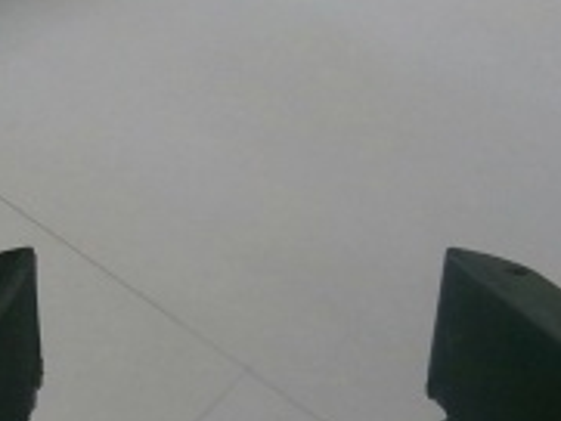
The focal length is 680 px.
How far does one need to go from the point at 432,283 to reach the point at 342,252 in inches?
1.23

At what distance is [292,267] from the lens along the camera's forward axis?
0.235 meters

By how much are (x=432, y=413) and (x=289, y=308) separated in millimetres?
54

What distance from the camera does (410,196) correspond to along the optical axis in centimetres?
26.1

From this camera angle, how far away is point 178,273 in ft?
0.758

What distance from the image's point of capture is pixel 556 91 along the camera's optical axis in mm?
308

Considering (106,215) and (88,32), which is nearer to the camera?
(106,215)

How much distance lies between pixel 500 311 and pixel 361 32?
0.271 metres

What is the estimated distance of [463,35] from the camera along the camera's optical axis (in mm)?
340

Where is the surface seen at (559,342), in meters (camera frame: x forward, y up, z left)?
(0.079, -0.015, -0.030)

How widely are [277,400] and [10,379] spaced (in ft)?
0.416

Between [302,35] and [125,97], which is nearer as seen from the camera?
[125,97]

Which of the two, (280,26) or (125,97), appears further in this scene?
(280,26)

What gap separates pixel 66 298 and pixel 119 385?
41 millimetres

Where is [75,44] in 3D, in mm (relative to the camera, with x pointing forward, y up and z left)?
(335, 84, 104)

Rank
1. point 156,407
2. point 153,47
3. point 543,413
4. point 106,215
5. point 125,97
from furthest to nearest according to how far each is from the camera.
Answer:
point 153,47 → point 125,97 → point 106,215 → point 156,407 → point 543,413

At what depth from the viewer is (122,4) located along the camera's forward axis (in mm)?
362

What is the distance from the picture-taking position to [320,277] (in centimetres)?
23.2

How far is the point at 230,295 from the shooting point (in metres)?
0.225

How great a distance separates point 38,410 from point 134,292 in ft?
0.169

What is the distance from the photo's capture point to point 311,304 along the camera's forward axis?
0.223 m

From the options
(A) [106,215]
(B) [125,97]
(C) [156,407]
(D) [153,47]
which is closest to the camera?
(C) [156,407]

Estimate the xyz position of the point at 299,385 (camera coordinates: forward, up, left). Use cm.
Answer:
(20.2, -5.3, -0.5)
